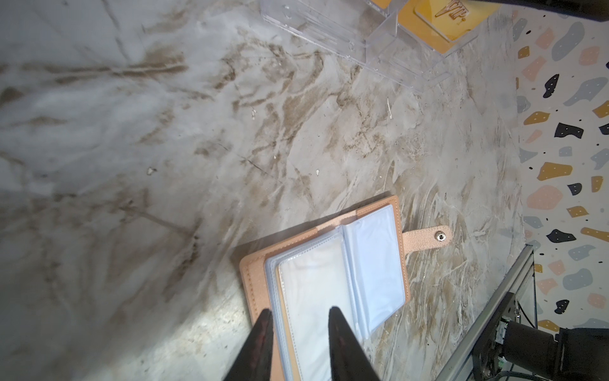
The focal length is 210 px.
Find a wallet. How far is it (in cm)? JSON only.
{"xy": [339, 265], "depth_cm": 15.7}
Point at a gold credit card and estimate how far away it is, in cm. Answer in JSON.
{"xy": [453, 16], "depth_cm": 18.7}
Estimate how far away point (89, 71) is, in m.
0.09
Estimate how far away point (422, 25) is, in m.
0.18
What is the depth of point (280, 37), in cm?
14.4
